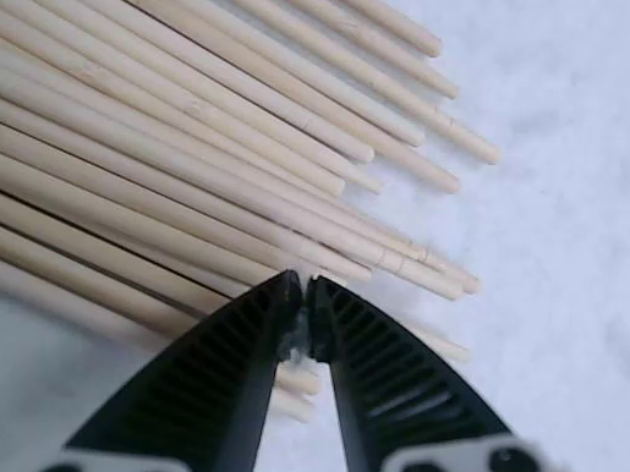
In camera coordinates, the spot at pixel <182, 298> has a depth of 14 centimetres.
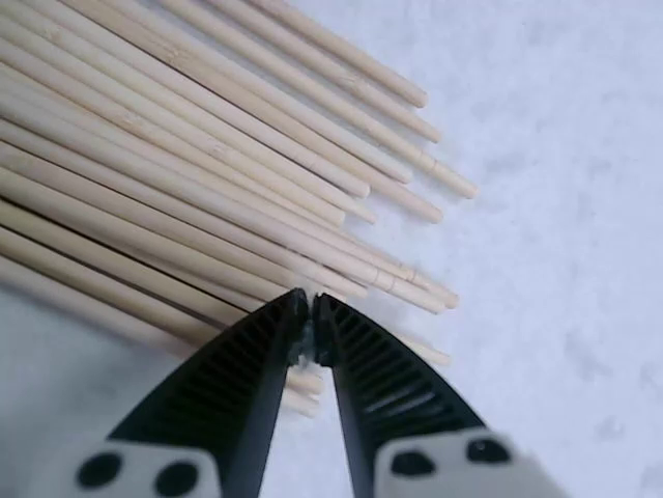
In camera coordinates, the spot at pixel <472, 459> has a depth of 8 centimetres.
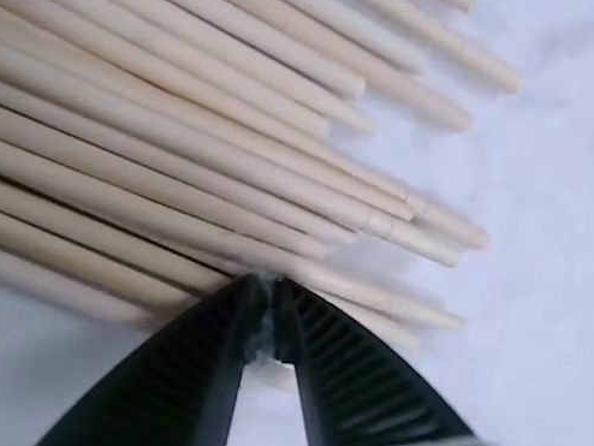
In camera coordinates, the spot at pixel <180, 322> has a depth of 12 centimetres.
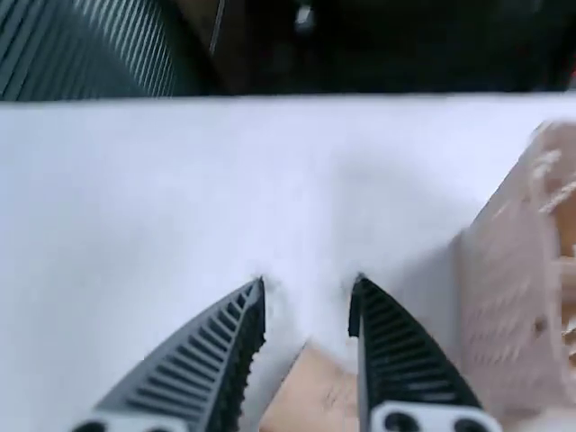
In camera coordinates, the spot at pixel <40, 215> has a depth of 40 centimetres.
